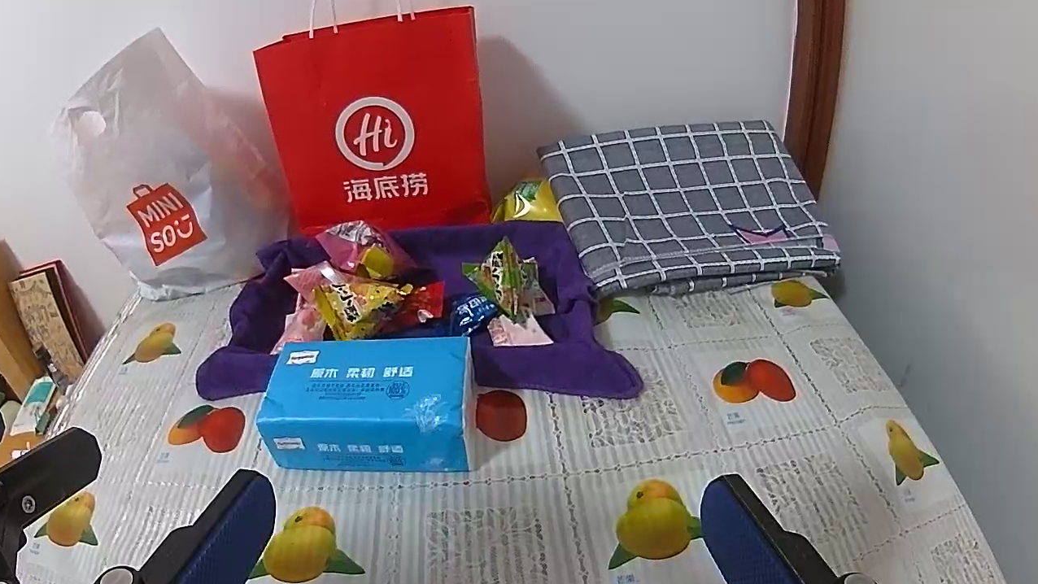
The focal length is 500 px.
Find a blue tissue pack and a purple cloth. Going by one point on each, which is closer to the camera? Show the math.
Blue tissue pack: at (341, 403), depth ~ 33.4 cm
Purple cloth: at (571, 363), depth ~ 39.4 cm
Compare the depths: 33.4 < 39.4
Closer to the camera: blue tissue pack
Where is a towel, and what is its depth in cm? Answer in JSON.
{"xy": [693, 205], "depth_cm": 54.8}
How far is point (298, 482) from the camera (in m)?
0.351
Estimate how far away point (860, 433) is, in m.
0.334
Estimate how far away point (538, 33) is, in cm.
54.0
